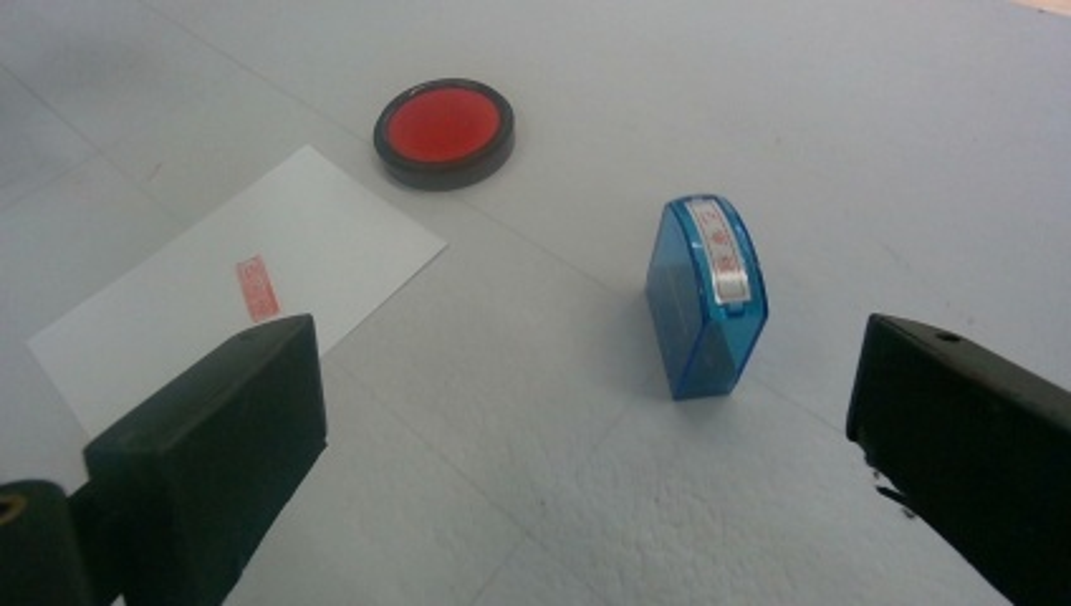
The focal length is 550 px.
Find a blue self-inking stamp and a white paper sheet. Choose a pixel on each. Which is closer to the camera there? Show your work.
Blue self-inking stamp: pixel (706, 296), depth ≈ 15.5 cm
White paper sheet: pixel (228, 291), depth ≈ 23.7 cm
Compare the depths: 15.5 < 23.7
Answer: blue self-inking stamp
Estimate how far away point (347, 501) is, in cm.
18.5
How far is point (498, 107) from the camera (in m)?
0.27
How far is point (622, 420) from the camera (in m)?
0.19
